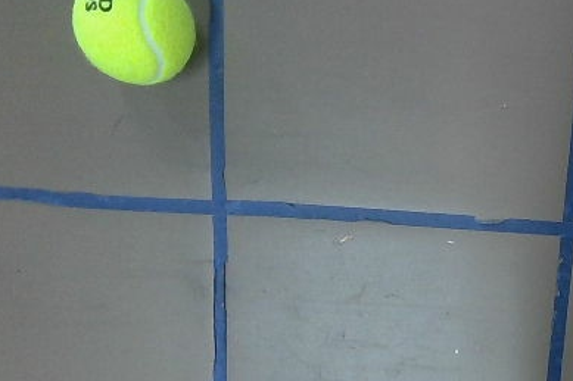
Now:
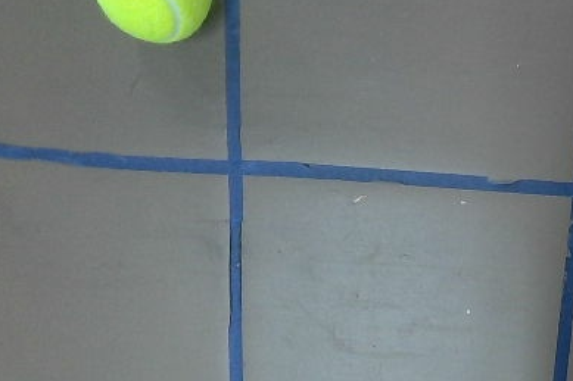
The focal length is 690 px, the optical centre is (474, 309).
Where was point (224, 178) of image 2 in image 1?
[208, 218]
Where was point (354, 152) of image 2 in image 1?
[340, 192]
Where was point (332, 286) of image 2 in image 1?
[318, 326]
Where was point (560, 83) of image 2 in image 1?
[547, 122]
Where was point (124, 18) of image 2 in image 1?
[105, 61]
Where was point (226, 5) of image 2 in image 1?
[210, 45]
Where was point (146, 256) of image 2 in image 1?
[129, 297]
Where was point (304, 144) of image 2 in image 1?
[289, 184]
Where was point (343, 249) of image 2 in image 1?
[329, 289]
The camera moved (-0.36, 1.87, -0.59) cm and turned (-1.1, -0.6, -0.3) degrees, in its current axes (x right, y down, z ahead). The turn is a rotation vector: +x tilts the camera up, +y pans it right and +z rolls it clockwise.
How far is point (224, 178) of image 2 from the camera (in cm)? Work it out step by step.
Same point in image 1: (208, 218)
Lens distortion: small
Without the rotation = (208, 218) rotated by (1.1, 0.6, 0.3) degrees = (216, 204)
Parallax in y = 204 - 178 = 26 px
Pixels from centre = 204 - 309 = -105 px
Depth = (focal length * move down - pixels from centre * move ahead) / parallax = (690 * 1.87 - (-105) * (-0.59)) / 26 = (1290.3 - 61.95) / 26 = 1228.35 / 26 = 47.2 cm
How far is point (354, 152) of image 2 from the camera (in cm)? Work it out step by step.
Same point in image 1: (340, 192)
Lens distortion: small
Without the rotation = (340, 192) rotated by (1.1, 0.6, 0.3) degrees = (348, 178)
Parallax in y = 178 - 152 = 26 px
Pixels from centre = 178 - 309 = -131 px
Depth = (focal length * move down - pixels from centre * move ahead) / parallax = (690 * 1.87 - (-131) * (-0.59)) / 26 = (1290.3 - 77.29) / 26 = 1213.01 / 26 = 46.7 cm
